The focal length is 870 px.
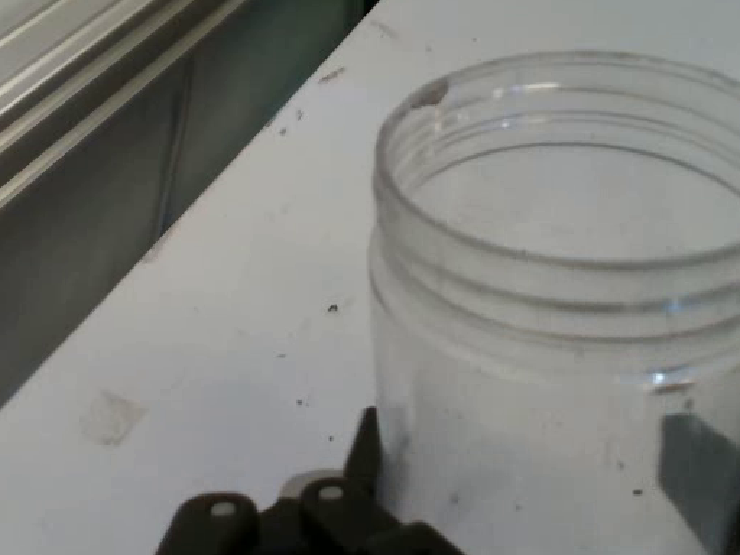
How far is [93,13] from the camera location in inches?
20.68

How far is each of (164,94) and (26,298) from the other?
18.8 centimetres

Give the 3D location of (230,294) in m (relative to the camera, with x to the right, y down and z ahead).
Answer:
(-0.058, 0.007, 0.362)

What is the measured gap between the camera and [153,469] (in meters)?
0.304

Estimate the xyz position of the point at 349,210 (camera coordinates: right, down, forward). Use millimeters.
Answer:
(-10, -31, 400)

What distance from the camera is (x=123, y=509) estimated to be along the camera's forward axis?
29.3 cm

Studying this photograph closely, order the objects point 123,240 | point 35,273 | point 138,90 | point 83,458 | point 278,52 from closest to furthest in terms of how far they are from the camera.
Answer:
1. point 83,458
2. point 138,90
3. point 35,273
4. point 123,240
5. point 278,52

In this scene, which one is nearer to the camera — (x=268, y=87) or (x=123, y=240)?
(x=123, y=240)

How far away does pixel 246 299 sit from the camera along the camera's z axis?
360 millimetres

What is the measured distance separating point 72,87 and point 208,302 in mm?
209

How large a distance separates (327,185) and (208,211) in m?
0.057

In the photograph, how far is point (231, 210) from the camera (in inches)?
15.63

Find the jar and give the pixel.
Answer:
[584,320]

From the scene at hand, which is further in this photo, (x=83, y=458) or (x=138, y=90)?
(x=138, y=90)

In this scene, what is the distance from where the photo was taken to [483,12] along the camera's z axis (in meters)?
0.523

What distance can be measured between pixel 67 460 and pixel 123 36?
305 mm

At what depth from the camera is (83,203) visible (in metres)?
0.648

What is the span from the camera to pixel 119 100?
539 millimetres
